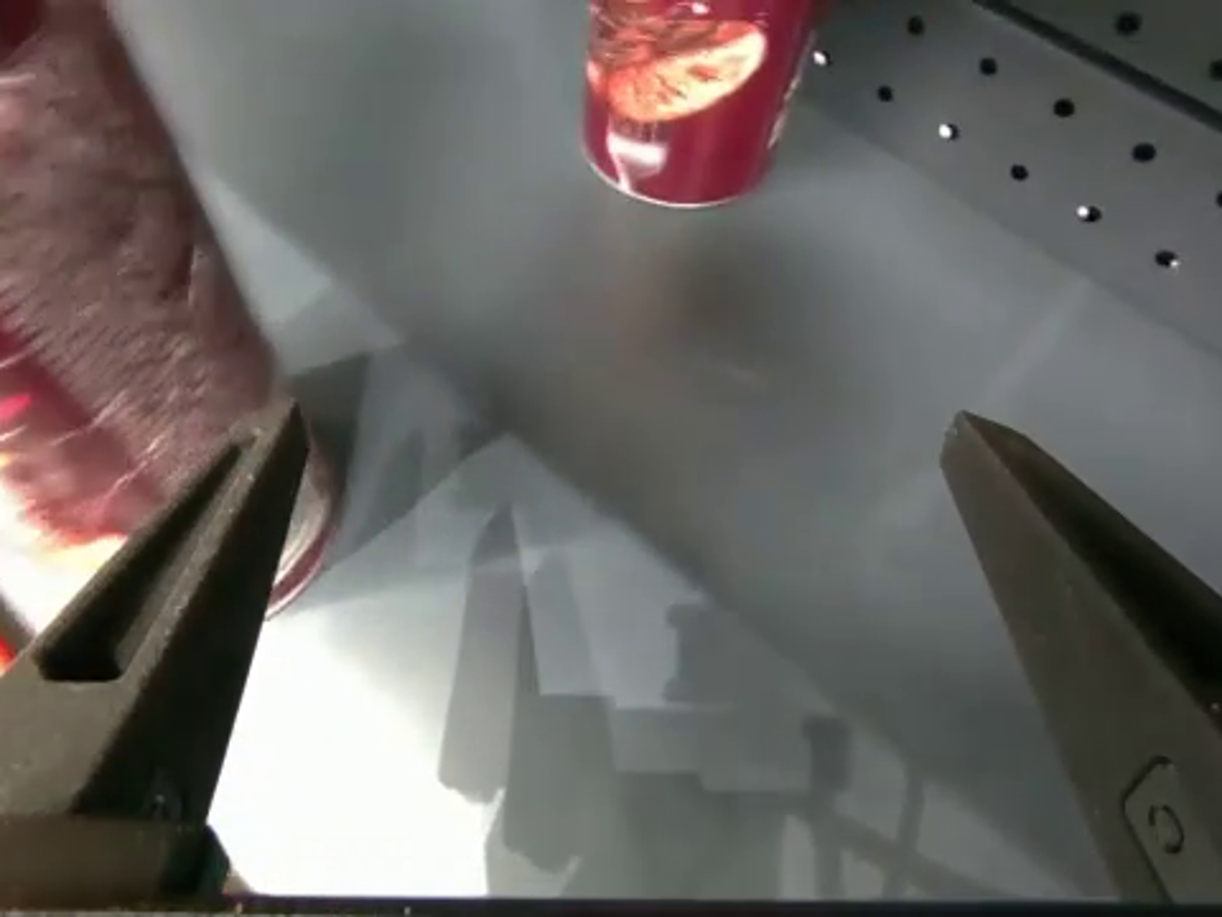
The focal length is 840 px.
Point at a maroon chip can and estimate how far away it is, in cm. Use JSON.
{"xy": [696, 62], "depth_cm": 21.6}
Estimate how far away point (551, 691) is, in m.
0.203
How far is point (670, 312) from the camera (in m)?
0.256
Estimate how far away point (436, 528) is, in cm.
22.2
